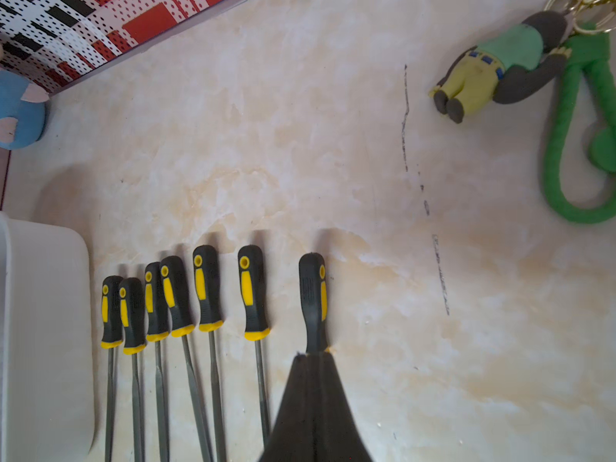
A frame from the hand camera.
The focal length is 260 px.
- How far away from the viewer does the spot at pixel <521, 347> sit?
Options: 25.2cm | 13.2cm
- 13.2cm
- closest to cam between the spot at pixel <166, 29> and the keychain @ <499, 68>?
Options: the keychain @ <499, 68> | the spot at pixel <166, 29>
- the keychain @ <499, 68>
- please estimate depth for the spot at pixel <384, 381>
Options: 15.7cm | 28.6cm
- 15.7cm
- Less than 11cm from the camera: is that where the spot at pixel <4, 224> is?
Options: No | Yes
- No
